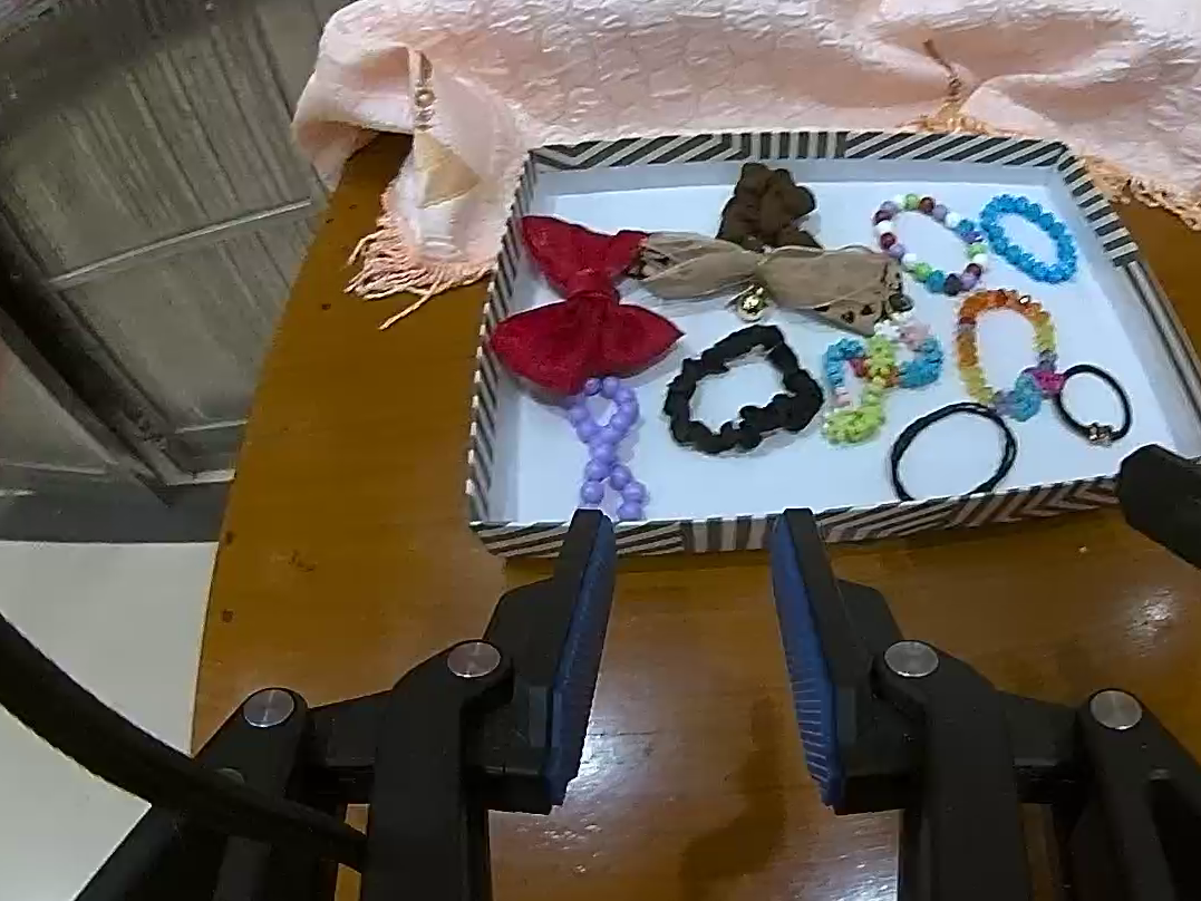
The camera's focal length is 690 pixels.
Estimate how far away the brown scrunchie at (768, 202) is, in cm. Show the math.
True size: about 4.4 cm
Edges: (726, 201), (807, 218)
Size in pixels = sqrt((807 - 726)^2 + (218 - 201)^2) = 83 px
Depth = focal length * true size / size in pixels = 690 * 4.4 / 83 = 36.6 cm
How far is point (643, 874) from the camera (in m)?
0.187
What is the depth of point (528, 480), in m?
0.283
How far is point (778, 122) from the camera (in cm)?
43.9
